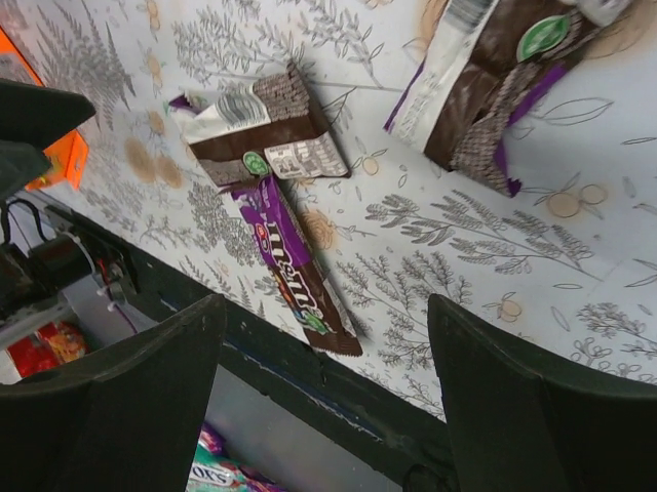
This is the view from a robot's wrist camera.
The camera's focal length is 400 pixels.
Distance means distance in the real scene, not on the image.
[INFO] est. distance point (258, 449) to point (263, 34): 506 millimeters
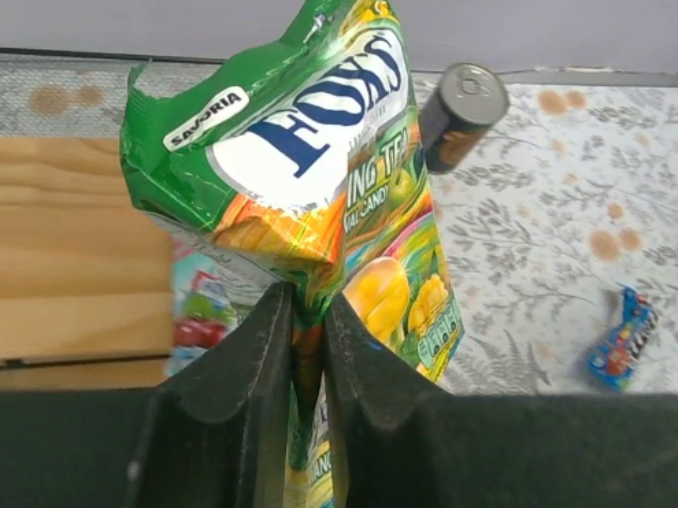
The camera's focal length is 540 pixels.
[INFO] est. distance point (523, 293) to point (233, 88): 538 millimeters
